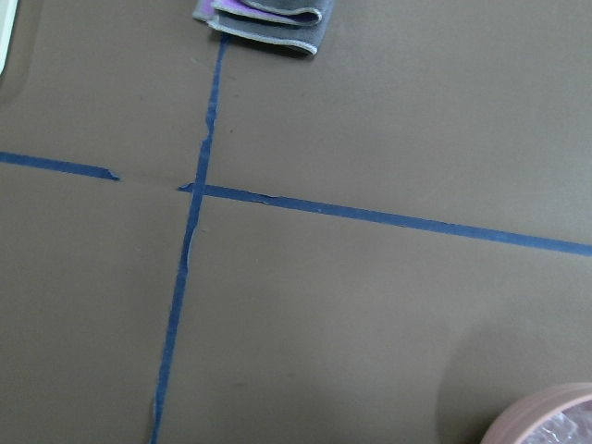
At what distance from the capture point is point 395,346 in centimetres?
39.0

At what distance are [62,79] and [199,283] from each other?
0.762ft

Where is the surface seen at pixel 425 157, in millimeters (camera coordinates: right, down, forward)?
(118, -58, 396)

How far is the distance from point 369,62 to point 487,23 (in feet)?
0.383

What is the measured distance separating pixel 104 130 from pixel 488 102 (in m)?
0.360

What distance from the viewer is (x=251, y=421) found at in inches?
15.31

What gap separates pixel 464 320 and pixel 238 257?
21.5 cm

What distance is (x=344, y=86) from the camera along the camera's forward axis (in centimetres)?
39.9

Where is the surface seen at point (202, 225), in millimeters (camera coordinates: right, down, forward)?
(-88, 4, 396)

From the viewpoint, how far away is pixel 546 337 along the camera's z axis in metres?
0.388

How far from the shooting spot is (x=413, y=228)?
1.292 ft

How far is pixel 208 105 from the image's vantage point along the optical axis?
400 millimetres

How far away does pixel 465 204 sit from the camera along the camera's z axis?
1.292 ft

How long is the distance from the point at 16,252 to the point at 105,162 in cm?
11.9

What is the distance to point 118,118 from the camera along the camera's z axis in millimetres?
401

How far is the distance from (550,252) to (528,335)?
78 mm

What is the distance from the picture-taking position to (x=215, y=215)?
397 mm

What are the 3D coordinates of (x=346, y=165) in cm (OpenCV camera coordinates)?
(4.6, -5.1, 39.7)
